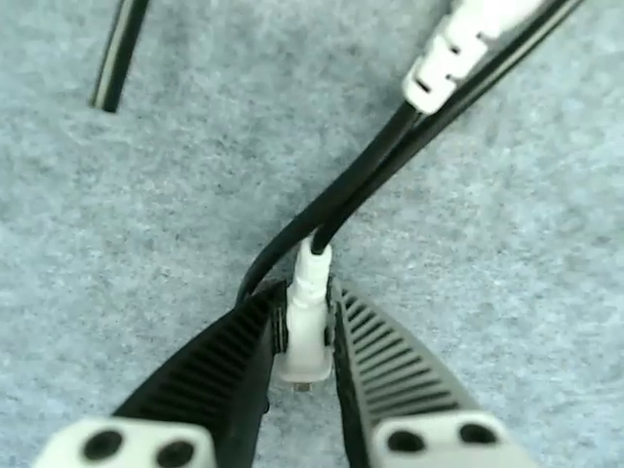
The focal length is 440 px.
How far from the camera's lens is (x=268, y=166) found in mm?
105

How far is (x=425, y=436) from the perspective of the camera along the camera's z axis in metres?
0.073

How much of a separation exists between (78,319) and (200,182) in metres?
0.068

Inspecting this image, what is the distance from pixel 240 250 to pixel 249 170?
0.025 m

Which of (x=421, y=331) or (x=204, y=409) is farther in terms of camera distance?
(x=421, y=331)

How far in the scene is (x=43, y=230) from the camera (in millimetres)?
119

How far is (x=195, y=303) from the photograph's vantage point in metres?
0.134

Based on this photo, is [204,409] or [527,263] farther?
[527,263]

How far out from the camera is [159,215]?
115 mm

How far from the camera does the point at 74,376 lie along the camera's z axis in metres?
0.157

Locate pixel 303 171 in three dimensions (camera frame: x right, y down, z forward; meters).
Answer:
(-0.002, -0.015, 0.105)

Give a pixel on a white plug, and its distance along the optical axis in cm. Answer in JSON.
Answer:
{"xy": [305, 342], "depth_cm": 12.3}

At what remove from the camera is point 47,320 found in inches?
5.53

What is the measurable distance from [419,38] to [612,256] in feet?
0.263

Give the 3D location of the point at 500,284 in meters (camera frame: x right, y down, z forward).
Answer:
(0.053, 0.014, 0.125)

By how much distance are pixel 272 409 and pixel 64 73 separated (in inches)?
5.04

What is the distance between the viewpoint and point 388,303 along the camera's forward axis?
0.131m

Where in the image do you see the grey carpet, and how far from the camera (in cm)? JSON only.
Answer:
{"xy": [147, 244], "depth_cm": 12.1}

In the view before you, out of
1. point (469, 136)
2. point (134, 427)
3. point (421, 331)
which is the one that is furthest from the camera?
point (421, 331)
